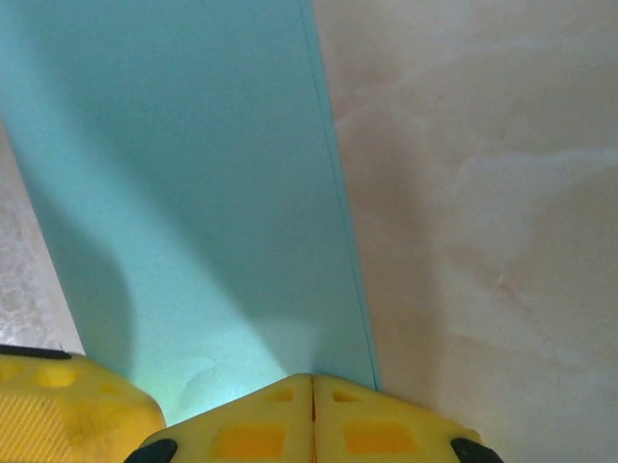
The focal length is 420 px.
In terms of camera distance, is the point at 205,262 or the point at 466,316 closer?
the point at 466,316

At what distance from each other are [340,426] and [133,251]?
0.09 metres

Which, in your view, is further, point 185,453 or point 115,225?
point 115,225

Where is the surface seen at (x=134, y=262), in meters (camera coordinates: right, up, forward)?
(-0.054, -0.010, 0.130)

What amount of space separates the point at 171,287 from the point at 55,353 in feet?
0.11

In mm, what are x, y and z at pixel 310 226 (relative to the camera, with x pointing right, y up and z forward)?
(0, 1, 79)

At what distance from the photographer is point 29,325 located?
0.27 meters

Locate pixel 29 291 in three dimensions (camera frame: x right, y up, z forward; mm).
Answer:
(-165, -35, 247)

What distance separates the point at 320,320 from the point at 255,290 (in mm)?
19

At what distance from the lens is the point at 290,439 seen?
0.209 feet

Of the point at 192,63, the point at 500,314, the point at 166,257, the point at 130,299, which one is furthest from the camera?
the point at 130,299

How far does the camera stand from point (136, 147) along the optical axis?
4.34 inches

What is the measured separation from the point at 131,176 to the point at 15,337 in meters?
0.28

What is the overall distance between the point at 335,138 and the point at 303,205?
0.049 ft

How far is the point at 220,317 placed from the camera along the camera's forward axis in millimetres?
108

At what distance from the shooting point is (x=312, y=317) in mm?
86

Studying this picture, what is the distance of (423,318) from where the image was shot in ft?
0.23

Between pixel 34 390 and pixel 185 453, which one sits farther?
pixel 34 390

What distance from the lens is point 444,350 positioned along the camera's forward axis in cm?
6.7

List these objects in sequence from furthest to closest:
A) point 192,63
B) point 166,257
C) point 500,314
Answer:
point 166,257 > point 192,63 > point 500,314

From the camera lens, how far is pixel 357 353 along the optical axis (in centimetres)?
8.1

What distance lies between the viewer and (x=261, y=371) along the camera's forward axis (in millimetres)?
103

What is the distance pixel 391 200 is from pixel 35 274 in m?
0.23
